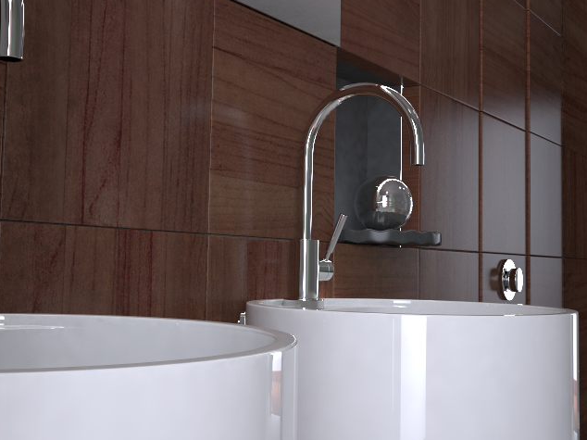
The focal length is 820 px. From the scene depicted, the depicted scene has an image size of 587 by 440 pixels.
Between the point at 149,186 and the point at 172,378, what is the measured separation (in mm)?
596

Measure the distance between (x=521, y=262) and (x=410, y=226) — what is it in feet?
1.94

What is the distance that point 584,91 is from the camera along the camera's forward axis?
2.34 meters

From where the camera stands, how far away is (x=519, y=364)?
0.88 meters

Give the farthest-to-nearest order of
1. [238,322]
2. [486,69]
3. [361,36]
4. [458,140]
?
[486,69], [458,140], [361,36], [238,322]

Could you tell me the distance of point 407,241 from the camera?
1.34 m

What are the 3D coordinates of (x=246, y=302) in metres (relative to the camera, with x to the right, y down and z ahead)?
(-0.06, 0.11, 1.06)

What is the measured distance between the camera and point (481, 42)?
1.87 meters

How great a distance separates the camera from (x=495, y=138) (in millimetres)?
1928

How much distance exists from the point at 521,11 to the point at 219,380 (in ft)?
6.24

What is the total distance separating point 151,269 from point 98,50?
26 cm

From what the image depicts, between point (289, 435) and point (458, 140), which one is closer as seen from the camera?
point (289, 435)

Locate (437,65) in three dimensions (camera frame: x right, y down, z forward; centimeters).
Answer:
(29, -31, 167)

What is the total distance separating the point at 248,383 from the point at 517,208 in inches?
67.4

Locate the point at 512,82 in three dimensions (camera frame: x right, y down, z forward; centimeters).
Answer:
(54, -34, 203)

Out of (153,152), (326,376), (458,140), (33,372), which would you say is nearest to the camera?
(33,372)

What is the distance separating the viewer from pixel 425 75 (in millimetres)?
1618

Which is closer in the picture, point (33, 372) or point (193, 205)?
point (33, 372)

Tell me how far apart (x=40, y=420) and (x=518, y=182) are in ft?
6.02

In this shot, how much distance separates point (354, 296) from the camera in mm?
1367

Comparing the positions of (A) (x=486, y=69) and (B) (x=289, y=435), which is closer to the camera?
(B) (x=289, y=435)

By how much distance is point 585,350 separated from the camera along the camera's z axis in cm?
230

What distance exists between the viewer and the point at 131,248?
3.08ft
